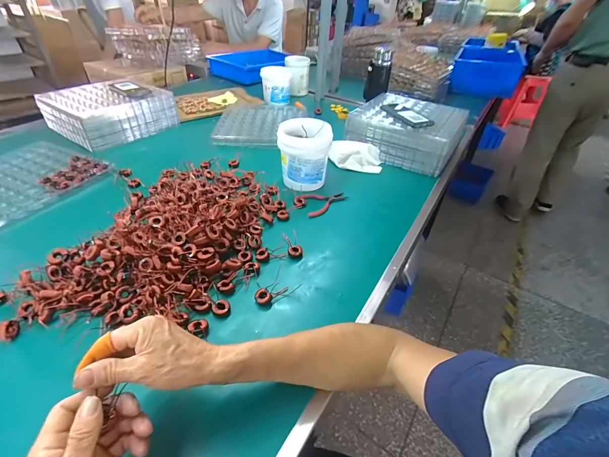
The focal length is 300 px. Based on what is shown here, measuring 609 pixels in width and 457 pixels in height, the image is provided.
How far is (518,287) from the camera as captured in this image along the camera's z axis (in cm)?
145.6

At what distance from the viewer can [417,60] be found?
1.322 metres

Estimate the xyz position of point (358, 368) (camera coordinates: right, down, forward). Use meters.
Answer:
(0.064, 0.167, 0.357)

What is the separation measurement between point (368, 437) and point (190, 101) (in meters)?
1.316

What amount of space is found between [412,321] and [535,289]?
2.211 feet

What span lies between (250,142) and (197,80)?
2.724 ft

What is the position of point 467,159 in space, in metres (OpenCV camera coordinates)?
(1.116, -0.476, 2.045)

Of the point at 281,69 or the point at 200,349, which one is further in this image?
the point at 281,69

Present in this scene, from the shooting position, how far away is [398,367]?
1.111 feet

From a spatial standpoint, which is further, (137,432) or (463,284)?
(463,284)

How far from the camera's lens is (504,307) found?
1368mm

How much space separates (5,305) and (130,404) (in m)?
0.335

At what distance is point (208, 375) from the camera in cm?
30.2

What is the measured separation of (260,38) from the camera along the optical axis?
159.7 centimetres

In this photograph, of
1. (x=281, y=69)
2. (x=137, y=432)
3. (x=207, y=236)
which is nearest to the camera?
(x=137, y=432)

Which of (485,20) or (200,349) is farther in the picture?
(485,20)

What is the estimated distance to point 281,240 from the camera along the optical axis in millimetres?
586

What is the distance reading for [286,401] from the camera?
401mm

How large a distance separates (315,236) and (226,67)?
1135mm

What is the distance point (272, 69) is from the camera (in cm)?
111.3

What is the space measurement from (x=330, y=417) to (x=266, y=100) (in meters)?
1.162

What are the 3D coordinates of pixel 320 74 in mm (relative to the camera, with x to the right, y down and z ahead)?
(62, -597, 1160)

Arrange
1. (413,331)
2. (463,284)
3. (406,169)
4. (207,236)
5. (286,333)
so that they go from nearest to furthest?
1. (286,333)
2. (207,236)
3. (406,169)
4. (413,331)
5. (463,284)
